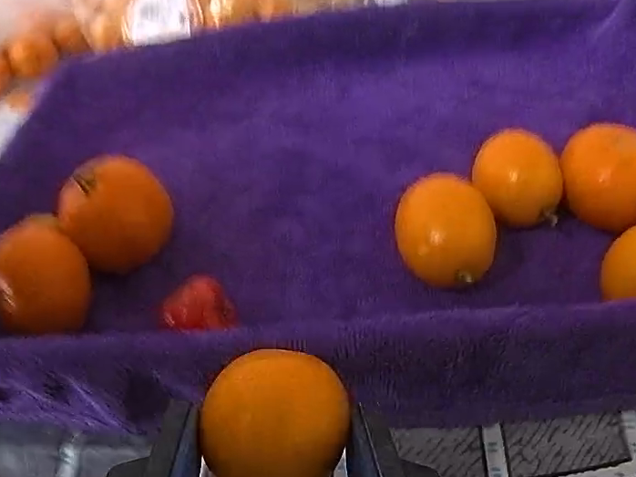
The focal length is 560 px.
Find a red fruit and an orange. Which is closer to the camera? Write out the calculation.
Red fruit: pixel (200, 306), depth ≈ 16.7 cm
Orange: pixel (275, 413), depth ≈ 10.2 cm
Compare the depths: 10.2 < 16.7
Closer: orange
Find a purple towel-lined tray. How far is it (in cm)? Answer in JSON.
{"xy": [286, 138], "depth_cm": 25.2}
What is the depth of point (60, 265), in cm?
18.0
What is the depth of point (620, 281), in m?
0.138
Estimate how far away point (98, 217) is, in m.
0.192
